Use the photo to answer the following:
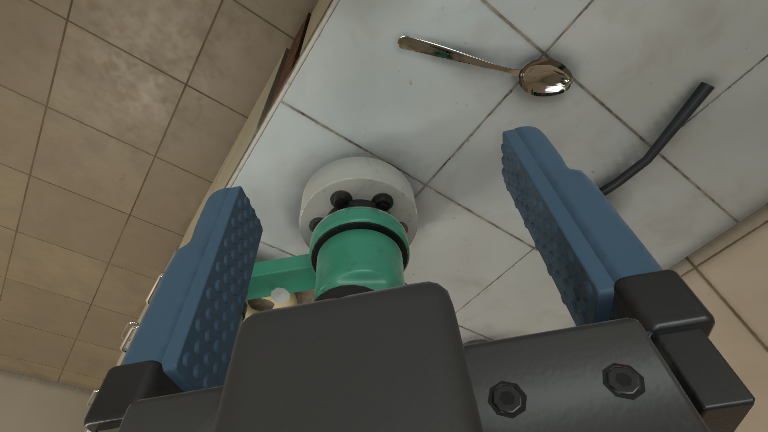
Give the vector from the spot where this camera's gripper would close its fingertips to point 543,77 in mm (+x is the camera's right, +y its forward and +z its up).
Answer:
(173, 322, 138)

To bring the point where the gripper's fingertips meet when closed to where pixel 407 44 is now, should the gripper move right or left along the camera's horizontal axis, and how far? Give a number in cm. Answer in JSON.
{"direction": "right", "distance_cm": 2.6}

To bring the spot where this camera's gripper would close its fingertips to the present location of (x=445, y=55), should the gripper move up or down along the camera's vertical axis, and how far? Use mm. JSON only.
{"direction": "up", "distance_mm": 152}

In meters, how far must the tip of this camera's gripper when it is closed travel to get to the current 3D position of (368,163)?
0.366

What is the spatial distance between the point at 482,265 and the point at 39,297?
2.099 m

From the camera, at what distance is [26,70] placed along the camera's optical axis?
49.51 inches

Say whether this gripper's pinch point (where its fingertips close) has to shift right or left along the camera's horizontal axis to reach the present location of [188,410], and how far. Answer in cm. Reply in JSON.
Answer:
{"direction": "left", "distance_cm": 2.6}

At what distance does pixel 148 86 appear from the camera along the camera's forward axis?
1.309 metres

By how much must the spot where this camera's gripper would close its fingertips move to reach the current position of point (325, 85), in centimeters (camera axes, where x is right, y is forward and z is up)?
(-5.9, 31.6, 12.8)

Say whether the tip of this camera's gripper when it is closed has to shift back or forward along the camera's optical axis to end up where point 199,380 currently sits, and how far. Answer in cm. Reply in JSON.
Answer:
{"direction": "back", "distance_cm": 4.2}

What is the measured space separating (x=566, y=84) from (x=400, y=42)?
0.184 metres

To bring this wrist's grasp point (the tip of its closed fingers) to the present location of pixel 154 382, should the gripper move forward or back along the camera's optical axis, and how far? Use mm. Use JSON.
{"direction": "back", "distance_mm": 51}

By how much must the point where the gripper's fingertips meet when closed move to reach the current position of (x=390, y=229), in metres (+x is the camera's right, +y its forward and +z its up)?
(0.010, 0.315, -0.024)

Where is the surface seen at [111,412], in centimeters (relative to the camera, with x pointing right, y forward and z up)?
(-4.6, 7.1, -3.3)

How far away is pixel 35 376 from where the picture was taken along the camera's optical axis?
2235mm

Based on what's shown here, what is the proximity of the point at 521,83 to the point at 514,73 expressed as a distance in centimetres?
1.9

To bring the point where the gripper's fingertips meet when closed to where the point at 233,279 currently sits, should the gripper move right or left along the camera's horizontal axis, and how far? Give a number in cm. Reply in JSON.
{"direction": "left", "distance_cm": 3.6}

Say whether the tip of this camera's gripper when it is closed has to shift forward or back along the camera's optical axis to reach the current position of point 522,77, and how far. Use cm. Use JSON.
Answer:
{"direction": "forward", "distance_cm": 31.6}

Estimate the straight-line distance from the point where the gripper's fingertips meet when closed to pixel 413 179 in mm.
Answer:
402

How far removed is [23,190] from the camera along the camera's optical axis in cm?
151.6
